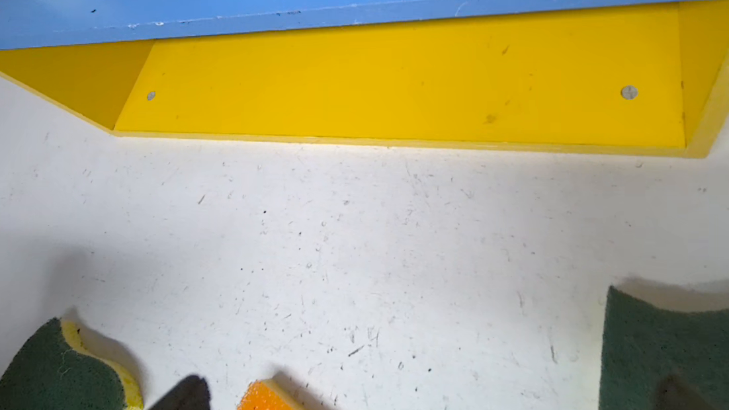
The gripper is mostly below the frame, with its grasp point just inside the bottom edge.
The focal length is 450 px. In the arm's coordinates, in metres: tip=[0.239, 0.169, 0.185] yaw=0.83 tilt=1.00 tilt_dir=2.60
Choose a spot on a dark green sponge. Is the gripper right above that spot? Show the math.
Dark green sponge: at (65, 401)
Where the gripper would land: (526, 400)
Offset right in the image: about -0.309 m
Offset up in the image: about 0.003 m
Image right, in the arm's axes = (cos(yaw), sin(yaw)) = (cos(0.83), sin(0.83)) = (0.675, 0.738)
Image up, in the arm's axes = (-sin(yaw), cos(yaw)) = (-0.738, 0.675)
Move = offset right * image right + offset up * image up = -0.309 * (0.675, 0.738) + 0.003 * (-0.738, 0.675) = (-0.211, -0.226) m
Goal = tip + move = (0.239, 0.169) + (-0.211, -0.226) = (0.028, -0.057) m
Distance to move = sqrt((-0.211)^2 + (-0.226)^2) = 0.309 m
Lined up (within 0.02 m)? 0.309 >= 0.02, so no
